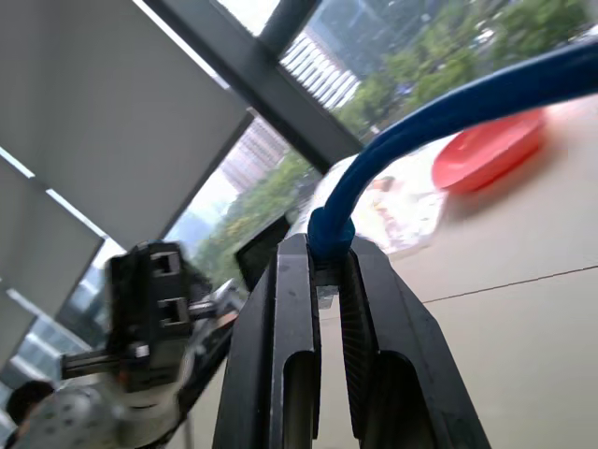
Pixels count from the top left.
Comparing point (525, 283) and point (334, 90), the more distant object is point (334, 90).
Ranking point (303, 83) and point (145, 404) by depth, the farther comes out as point (303, 83).
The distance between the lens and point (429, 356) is 6.1 centimeters.
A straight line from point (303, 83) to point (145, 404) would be 118.9 centimeters long.
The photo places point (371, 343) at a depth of 6.3 centimeters.
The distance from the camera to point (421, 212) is 48.9 centimeters.
